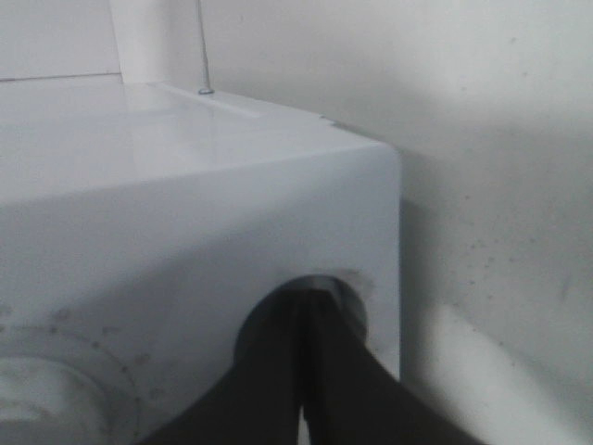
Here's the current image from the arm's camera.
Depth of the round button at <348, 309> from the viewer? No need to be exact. 11 centimetres.
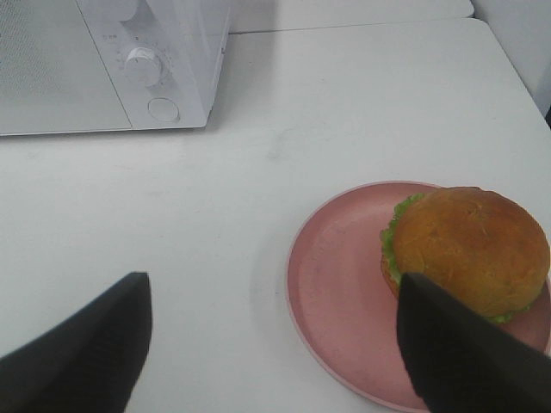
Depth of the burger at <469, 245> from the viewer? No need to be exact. 29 centimetres.
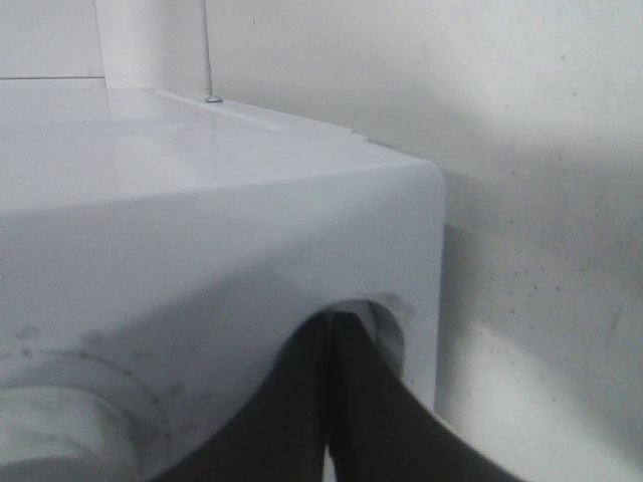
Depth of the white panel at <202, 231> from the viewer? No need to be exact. 9 centimetres.
